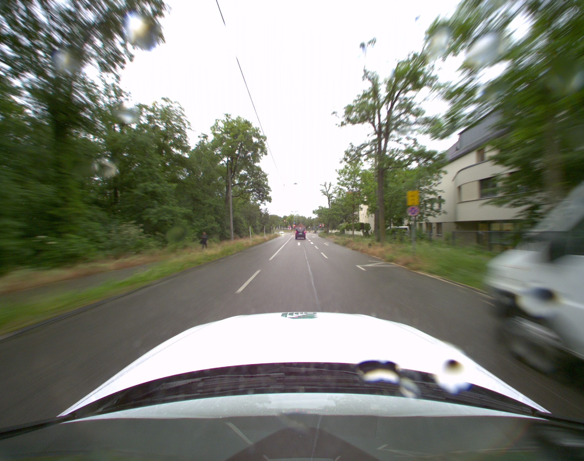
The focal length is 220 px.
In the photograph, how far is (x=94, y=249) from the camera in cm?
1154

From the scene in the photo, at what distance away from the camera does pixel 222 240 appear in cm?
3298

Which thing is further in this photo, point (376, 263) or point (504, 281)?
point (376, 263)

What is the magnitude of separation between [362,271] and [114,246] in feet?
53.3

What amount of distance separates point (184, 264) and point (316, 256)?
22.9ft

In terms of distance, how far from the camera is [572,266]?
6.73ft

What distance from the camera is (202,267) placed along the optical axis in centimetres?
1055

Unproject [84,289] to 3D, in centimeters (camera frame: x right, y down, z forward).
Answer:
(-594, 167, 614)

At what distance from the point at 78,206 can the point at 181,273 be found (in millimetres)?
8640

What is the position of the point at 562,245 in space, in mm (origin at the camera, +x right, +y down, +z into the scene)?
(2691, 162, 2212)

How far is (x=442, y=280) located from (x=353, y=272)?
2.76m

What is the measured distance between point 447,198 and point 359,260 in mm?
17455

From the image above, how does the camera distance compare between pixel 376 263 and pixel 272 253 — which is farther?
pixel 272 253

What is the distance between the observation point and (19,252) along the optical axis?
8.66m

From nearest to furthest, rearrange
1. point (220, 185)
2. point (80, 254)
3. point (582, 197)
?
point (582, 197), point (80, 254), point (220, 185)

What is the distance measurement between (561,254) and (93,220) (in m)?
22.6

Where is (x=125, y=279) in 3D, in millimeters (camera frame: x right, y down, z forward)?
(-5920, 1708, 7575)

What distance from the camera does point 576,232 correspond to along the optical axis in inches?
79.9

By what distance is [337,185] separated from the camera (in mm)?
23748

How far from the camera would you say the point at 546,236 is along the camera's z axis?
2338mm

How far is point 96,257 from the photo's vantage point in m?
11.5

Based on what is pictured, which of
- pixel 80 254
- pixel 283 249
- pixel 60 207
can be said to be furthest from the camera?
pixel 283 249

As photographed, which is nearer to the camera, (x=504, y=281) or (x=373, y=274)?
(x=504, y=281)
